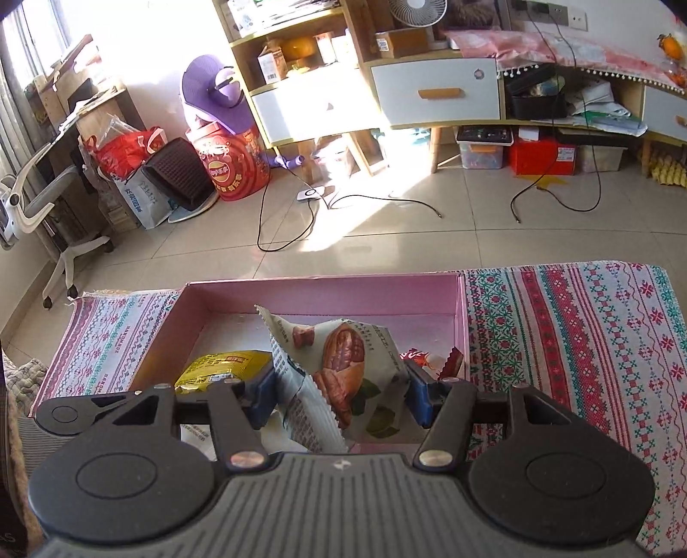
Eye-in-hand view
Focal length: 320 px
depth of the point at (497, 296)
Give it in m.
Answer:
About 0.243m.
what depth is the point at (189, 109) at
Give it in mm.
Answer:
Roughly 1011mm.
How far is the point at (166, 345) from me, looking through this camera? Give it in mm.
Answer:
It's roughly 261mm from the lens.
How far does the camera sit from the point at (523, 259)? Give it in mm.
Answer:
672mm.
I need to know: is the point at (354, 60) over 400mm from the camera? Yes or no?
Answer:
yes
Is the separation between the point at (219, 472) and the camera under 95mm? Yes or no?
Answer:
yes
